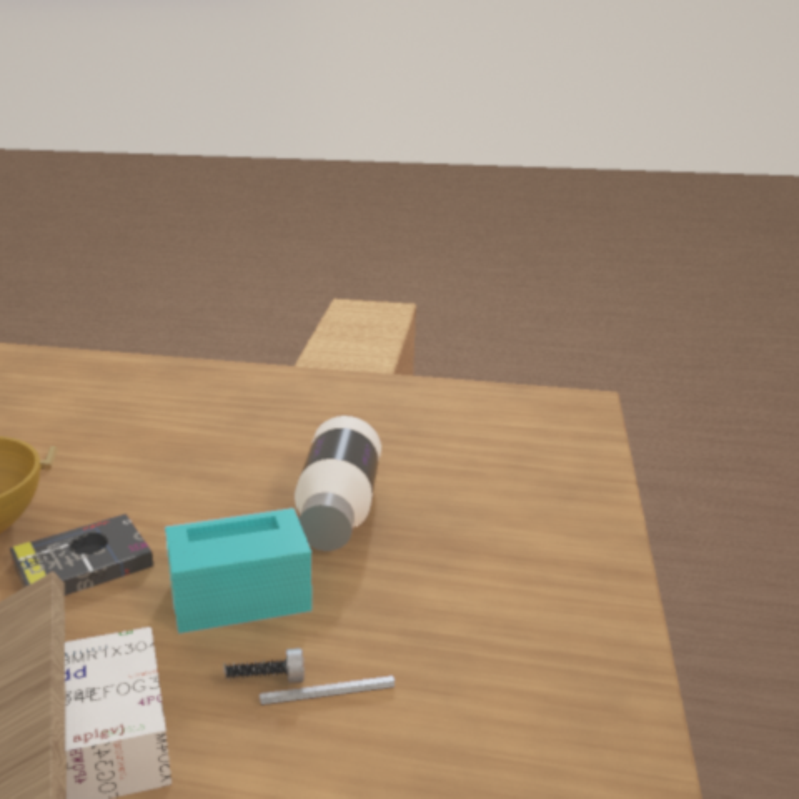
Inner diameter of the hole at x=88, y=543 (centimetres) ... 2 centimetres
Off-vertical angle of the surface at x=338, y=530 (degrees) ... 0 deg
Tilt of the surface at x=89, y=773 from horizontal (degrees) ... 90 deg
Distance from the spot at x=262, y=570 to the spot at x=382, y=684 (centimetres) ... 8 centimetres
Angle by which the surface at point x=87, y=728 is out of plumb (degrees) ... 90 deg
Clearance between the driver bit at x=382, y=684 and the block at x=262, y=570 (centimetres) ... 5 centimetres
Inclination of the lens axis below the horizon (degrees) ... 26 deg
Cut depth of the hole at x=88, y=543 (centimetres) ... 1 centimetre
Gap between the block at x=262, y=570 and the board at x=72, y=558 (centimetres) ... 2 centimetres
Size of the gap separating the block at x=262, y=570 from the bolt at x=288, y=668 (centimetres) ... 4 centimetres
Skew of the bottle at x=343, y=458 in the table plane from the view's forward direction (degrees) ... 4 deg
